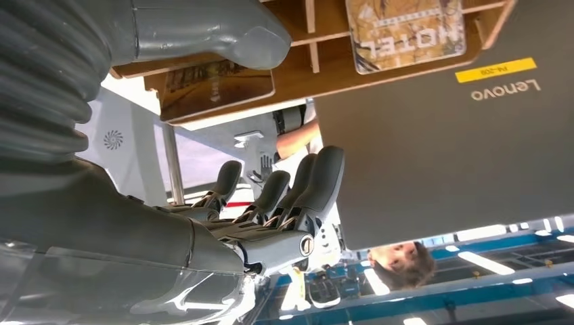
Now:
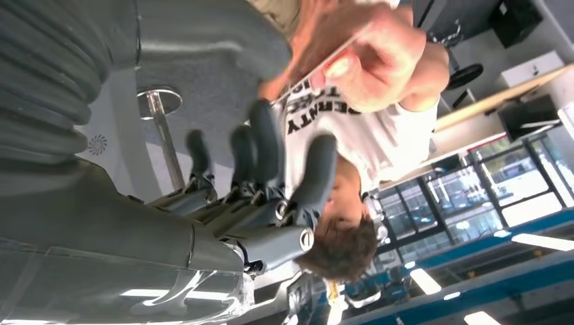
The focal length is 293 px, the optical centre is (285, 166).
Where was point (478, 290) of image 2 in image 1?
[420, 297]
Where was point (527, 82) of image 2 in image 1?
hidden
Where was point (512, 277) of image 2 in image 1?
[451, 291]
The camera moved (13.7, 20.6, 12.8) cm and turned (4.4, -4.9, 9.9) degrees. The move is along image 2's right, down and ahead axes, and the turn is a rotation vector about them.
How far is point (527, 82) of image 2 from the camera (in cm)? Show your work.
In image 1: hidden, so can't triangulate
Estimated depth ≈ 218.1 cm
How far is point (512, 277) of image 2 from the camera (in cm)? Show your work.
In image 1: (451, 291)
Lens distortion: small
Corrected for the turn = (451, 291) rotated by (-4.4, 4.9, -9.9) degrees = (516, 291)
Parallax in y = 291 - 277 = 14 px
Pixels from centre = 291 - 166 = 125 px
Depth = (focal length * move down - pixels from centre * move ahead) / parallax = (293 * 20.6 - 125 * 12.8) / 14 = (6035.8 - 1600) / 14 = 4435.8 / 14 = 316.8 cm
